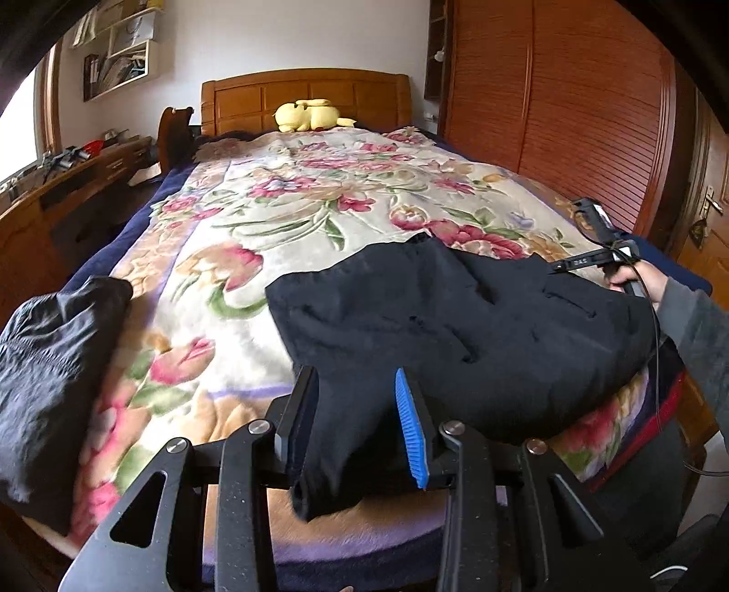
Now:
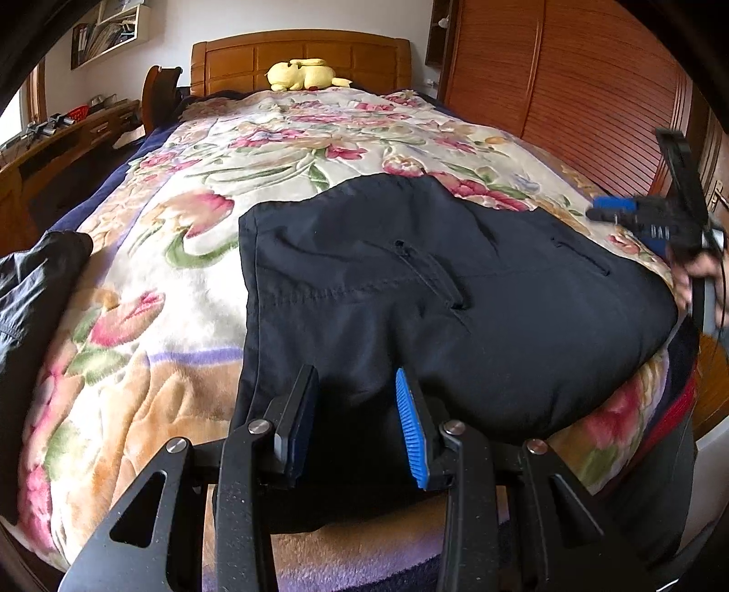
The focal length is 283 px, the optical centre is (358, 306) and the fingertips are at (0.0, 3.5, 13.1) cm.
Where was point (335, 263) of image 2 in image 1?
[357, 334]
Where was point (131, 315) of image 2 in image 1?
[187, 358]
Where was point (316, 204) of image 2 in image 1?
[337, 280]
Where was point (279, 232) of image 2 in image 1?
[307, 307]
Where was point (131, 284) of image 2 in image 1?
[180, 330]
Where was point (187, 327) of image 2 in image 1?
[241, 368]
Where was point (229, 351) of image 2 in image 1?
[279, 388]
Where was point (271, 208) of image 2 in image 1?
[296, 282]
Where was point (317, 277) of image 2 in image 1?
[344, 345]
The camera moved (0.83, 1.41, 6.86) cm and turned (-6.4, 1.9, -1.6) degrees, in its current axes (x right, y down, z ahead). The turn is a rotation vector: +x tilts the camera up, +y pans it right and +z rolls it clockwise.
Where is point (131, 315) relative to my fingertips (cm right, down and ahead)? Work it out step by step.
In image 1: (187, 358)
Lens distortion: too large to triangulate
Depth by eye ≈ 19.5 cm
Right of the camera ≈ -20.5 cm
Down from the camera ≈ 0.9 cm
Offset = (right, down, depth) - fingertips = (-20.5, 0.9, 19.5) - (0.0, 3.5, 13.1) = (-20.5, -2.6, 6.4) cm
Between the fingers? no
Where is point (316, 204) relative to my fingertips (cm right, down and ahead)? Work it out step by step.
In image 1: (337, 280)
Lens distortion: too large to triangulate
Depth by eye ≈ 26.3 cm
Right of the camera ≈ -4.1 cm
Down from the camera ≈ -10.0 cm
Offset = (right, down, depth) - fingertips = (-4.1, -10.0, 26.3) - (0.0, 3.5, 13.1) = (-4.1, -13.5, 13.2) cm
Between the fingers? no
